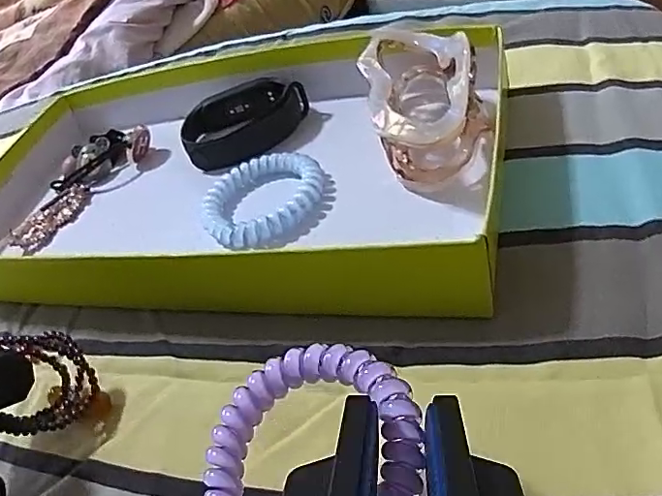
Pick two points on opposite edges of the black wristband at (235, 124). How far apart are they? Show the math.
Actual size: about 6.5 cm
Edge pixels: (184, 147), (305, 95)
Apparent size = sqrt((305 - 184)^2 + (147 - 95)^2) = 132 px
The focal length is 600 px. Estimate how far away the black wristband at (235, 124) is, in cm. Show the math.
Distance = focal length * actual size / apparent size = 600 * 6.5 / 132 = 29.5 cm
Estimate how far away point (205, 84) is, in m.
0.315
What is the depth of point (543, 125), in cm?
25.6
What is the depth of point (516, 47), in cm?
31.4
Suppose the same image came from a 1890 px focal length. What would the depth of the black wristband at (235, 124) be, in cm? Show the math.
Distance = focal length * actual size / apparent size = 1890 * 6.5 / 132 = 93.1 cm
